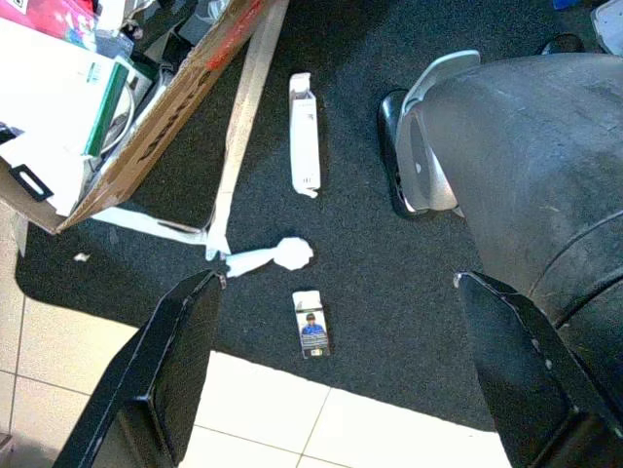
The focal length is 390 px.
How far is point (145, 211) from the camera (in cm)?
62.3
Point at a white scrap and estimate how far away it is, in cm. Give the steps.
Position in the image: (293, 253)
Opposite edges: (226, 261), (312, 251)
Span in the image = √((312 − 226)² + (261 − 251)²) = 87 px
True span ≈ 14.4 cm
Depth = focal length × true span / span in the image = 390 × 14.4 / 87 = 64.6 cm
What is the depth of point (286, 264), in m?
0.618
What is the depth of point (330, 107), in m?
0.580
